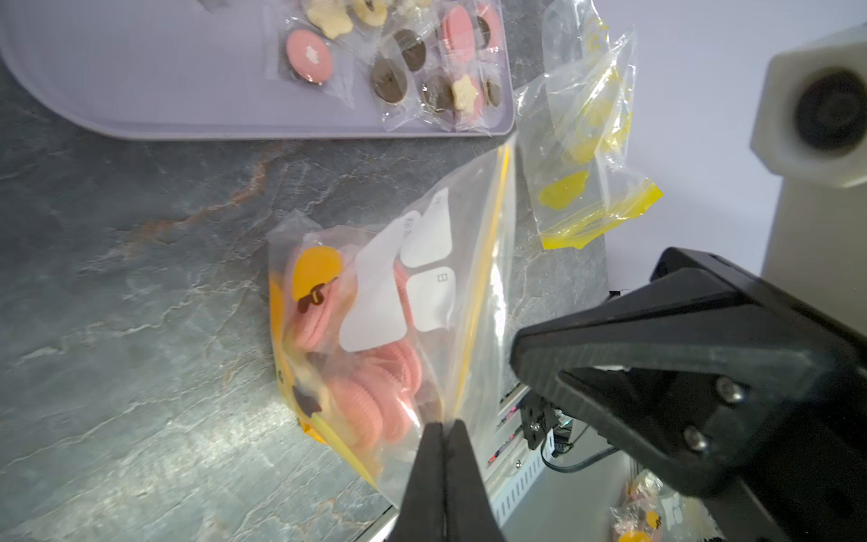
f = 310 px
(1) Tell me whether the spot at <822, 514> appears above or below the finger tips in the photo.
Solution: below
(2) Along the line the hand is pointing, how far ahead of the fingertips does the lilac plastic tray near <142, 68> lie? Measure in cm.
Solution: approximately 12.1 centimeters
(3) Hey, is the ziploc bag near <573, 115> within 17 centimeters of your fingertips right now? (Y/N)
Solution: N
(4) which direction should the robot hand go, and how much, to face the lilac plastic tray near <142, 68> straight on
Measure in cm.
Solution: 15.2 centimeters to the left; 10.2 centimeters up
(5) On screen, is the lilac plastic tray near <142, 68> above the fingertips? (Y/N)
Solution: Y
